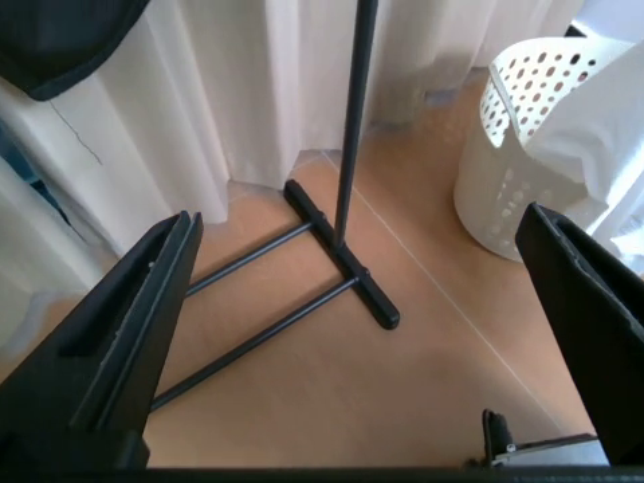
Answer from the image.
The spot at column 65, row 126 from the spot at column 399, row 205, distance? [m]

Somewhere around 0.695 m.

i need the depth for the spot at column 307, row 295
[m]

That's 0.917 m.

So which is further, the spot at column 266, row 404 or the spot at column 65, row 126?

The spot at column 266, row 404 is farther.

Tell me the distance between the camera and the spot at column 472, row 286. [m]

I'd say 0.937 m.

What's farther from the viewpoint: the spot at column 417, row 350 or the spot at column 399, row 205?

The spot at column 399, row 205 is the farther one.

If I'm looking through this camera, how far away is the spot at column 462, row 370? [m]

Roughly 0.849 m.

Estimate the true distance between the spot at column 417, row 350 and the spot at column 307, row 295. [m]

Straight line: 0.246 m.

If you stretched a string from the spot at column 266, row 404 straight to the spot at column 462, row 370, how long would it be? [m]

Looks like 0.379 m.

